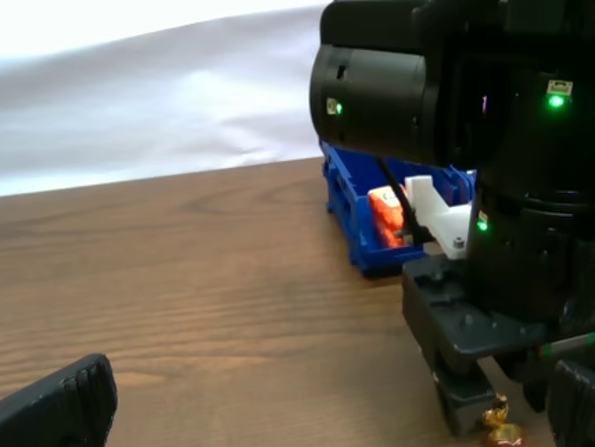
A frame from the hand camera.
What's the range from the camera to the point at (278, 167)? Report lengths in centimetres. 61.2 cm.
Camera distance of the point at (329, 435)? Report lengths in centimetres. 27.0 cm.
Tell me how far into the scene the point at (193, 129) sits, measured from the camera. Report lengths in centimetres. 59.0 cm.
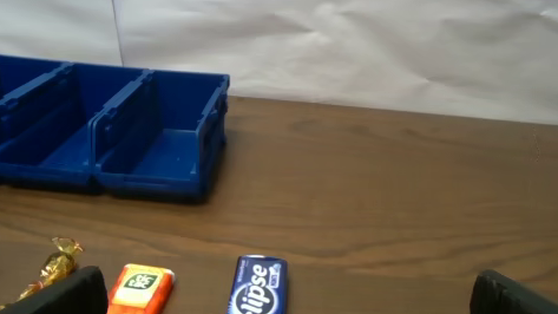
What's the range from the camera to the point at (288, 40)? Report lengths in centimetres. 56.7 cm.
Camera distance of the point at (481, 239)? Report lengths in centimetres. 36.9 cm.
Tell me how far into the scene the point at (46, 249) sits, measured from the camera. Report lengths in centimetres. 32.7 cm.
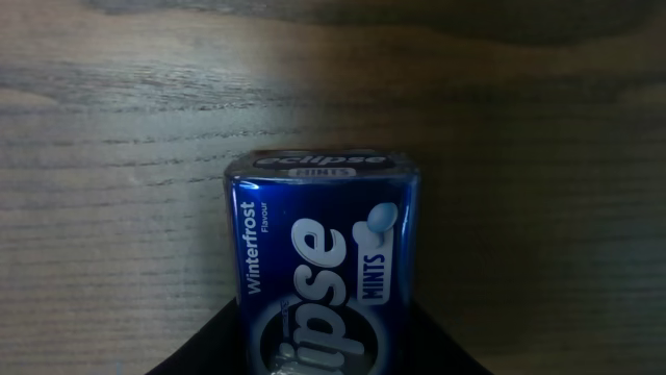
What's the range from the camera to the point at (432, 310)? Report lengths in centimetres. 10.3 cm.
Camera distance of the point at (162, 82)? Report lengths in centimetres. 8.1 cm.
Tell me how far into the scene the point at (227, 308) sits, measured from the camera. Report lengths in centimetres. 7.6 cm.
